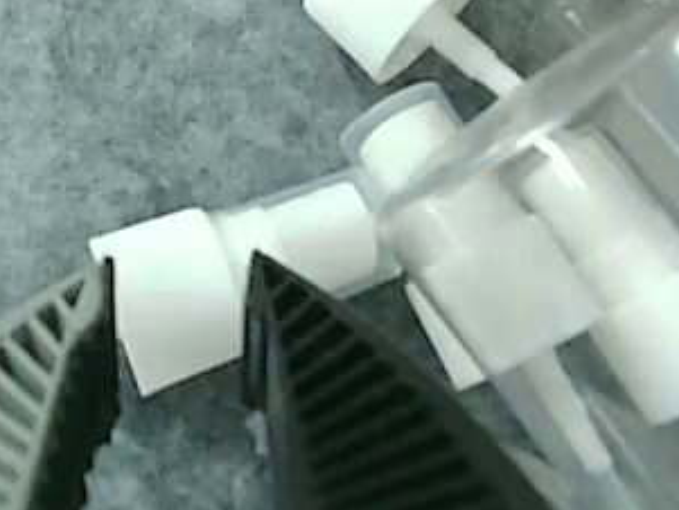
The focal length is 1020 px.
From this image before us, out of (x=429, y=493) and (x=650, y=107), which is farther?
(x=650, y=107)

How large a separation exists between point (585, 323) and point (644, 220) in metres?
0.017

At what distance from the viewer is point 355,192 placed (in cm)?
15.8

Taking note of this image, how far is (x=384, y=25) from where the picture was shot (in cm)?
15.4

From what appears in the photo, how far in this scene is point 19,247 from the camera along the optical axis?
15.9 centimetres

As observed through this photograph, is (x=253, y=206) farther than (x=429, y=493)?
Yes

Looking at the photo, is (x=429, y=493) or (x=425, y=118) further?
(x=425, y=118)

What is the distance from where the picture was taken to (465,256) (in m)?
0.150

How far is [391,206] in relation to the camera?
154mm

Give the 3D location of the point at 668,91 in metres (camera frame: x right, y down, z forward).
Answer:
(0.049, -0.025, 0.157)

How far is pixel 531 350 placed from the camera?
149 mm

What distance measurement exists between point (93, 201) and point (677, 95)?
0.299 ft

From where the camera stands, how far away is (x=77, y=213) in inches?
6.33

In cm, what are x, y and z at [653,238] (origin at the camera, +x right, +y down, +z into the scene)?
(4.5, -0.3, 15.3)

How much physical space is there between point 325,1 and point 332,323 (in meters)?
0.059

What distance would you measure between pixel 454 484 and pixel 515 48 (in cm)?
9.6

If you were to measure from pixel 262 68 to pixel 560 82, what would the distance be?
0.047m

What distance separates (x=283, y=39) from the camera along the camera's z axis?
6.63 inches

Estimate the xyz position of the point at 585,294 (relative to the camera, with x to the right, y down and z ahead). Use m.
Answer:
(0.035, 0.005, 0.151)

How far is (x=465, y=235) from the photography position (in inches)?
5.90

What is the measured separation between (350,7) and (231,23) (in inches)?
0.91
